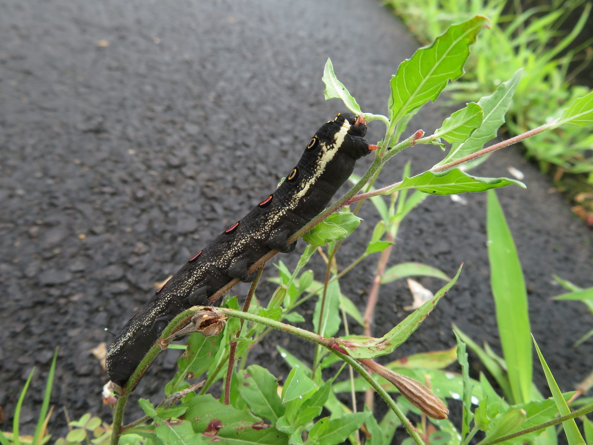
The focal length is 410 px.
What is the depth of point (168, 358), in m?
0.114
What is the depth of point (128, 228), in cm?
14.5
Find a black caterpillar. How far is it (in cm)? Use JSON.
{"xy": [246, 238], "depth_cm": 8.2}
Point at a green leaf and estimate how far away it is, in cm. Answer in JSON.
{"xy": [509, 301], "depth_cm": 11.7}
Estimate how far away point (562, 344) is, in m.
0.150
